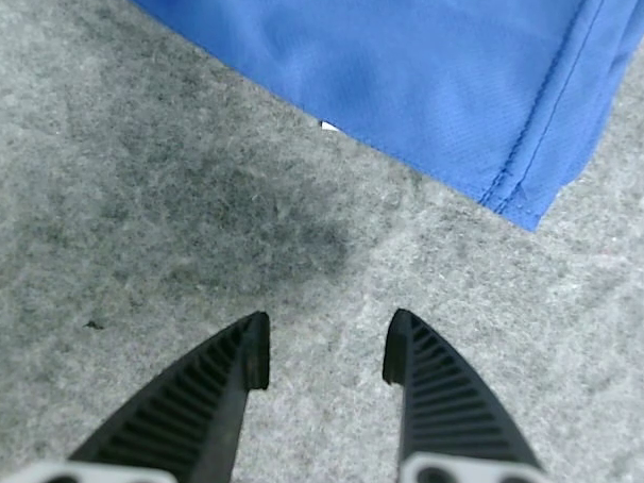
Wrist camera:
Input: Tell me the distance from the viewpoint to the spot at <369, 48>.
A: 15.6 cm
B: 10.2 cm
Output: A
Input: How much more distant than the spot at <100, 437> is the spot at <424, 87>?
A: 7.4 cm
B: 3.5 cm
C: 5.1 cm
Output: A
Input: Report the depth value at the spot at <346, 22>.
A: 10.0 cm
B: 6.4 cm
C: 15.7 cm
D: 24.5 cm
Output: C
Input: What's the camera depth reading for the spot at <520, 33>?
A: 27.5 cm
B: 16.0 cm
Output: B
Input: Based on this photo, what's the distance between the spot at <424, 87> and the spot at <100, 437>?
A: 13.2 cm
B: 7.1 cm
C: 3.9 cm
Output: A
Input: Range to the spot at <604, 209>?
A: 16.5 cm
B: 10.2 cm
Output: A
